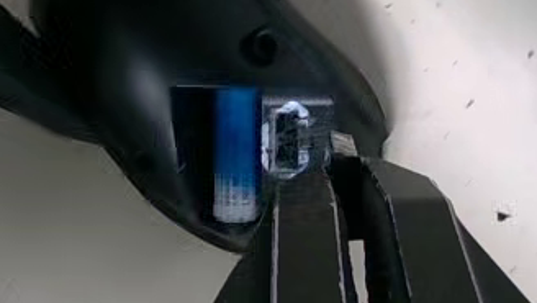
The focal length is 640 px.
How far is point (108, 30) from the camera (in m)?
0.156
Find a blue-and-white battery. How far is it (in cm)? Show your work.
Pixel: (236, 162)
Endpoints: (236, 223), (238, 87)
Span in the image = √((238 − 236)² + (223 − 87)²) = 136 px
Real span ≈ 3.2 cm
Distance from the camera = focal length × real span / span in the image = 640 × 3.2 / 136 = 15.1 cm
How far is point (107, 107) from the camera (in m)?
0.159
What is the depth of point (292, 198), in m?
0.082
